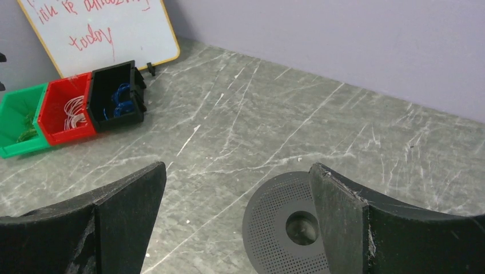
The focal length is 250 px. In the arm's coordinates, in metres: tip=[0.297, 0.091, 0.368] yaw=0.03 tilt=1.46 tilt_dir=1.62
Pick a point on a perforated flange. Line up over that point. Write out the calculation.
Perforated flange: pixel (282, 198)
Where the gripper would land: (268, 249)
Offset right in the image ≈ 0.027 m
Offset up in the image ≈ 0.083 m
Image right, in the arm's axes = (cos(yaw), sin(yaw)) = (cos(0.03), sin(0.03)) = (1.000, 0.030)
Image up, in the arm's axes = (-sin(yaw), cos(yaw)) = (-0.030, 1.000)
Move = offset right × image right + offset up × image up = 0.027 × (1.000, 0.030) + 0.083 × (-0.030, 1.000) = (0.025, 0.084) m
Goal = tip + move = (0.297, 0.091) + (0.025, 0.084) = (0.322, 0.175) m
Length of the move = √(0.025² + 0.084²) = 0.088 m
Lined up to begin with (within 0.02 m)? 0.088 ≥ 0.02, so no
